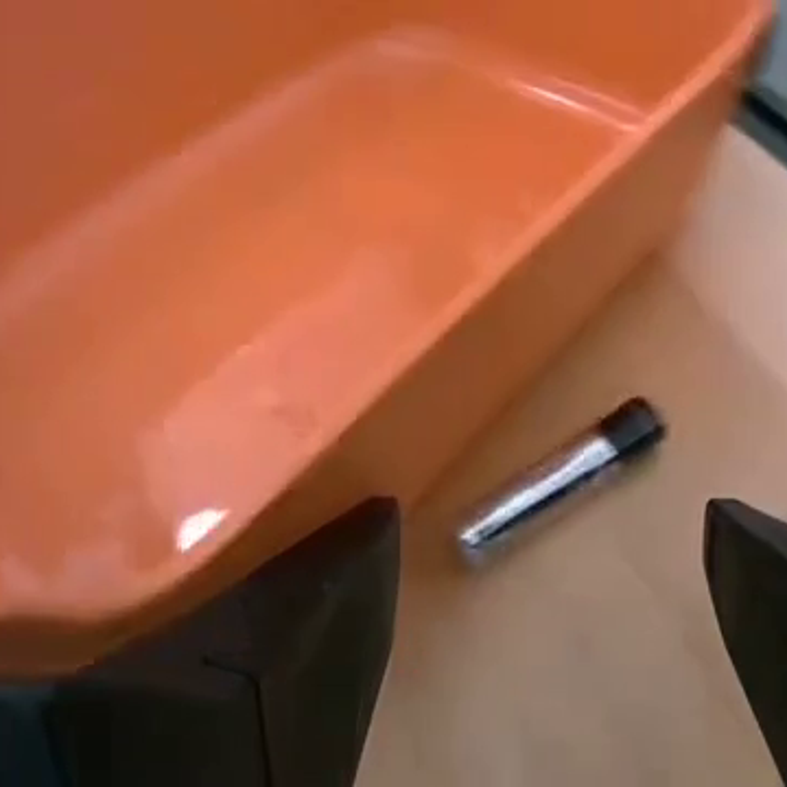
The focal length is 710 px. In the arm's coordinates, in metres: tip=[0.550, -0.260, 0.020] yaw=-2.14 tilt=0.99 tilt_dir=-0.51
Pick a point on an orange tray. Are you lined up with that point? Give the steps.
Orange tray: pixel (300, 285)
Where the gripper would land if lowered straight down: (572, 598)
Offset right in the image ≈ -0.064 m
Offset up in the image ≈ 0.082 m
Image right, in the arm's axes = (cos(yaw), sin(yaw)) = (cos(-2.14), sin(-2.14)) = (-0.539, -0.842)
Image up, in the arm's axes = (-sin(yaw), cos(yaw)) = (0.842, -0.539)
Move = offset right * image right + offset up * image up = -0.064 * (-0.539, -0.842) + 0.082 * (0.842, -0.539) = (0.104, 0.010) m
New position = tip + move = (0.550, -0.260) + (0.104, 0.010) = (0.654, -0.250) m
Distance to move = sqrt(0.104^2 + 0.010^2) = 0.104 m
Lined up (within 0.02 m)? 0.104 >= 0.02, so no
